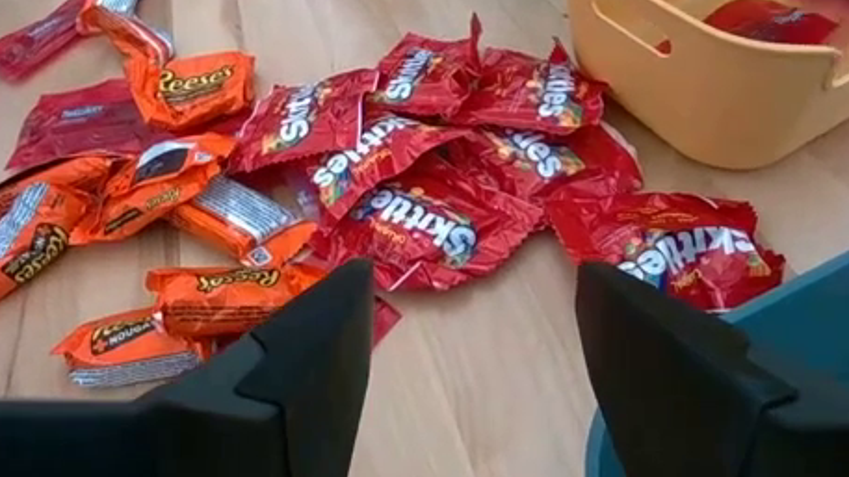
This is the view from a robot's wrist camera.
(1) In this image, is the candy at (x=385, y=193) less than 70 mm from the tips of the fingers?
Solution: no
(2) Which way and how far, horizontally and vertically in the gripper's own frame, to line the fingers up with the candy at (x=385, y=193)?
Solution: 26 mm to the left / 45 mm down
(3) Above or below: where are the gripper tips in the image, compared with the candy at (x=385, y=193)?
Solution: below
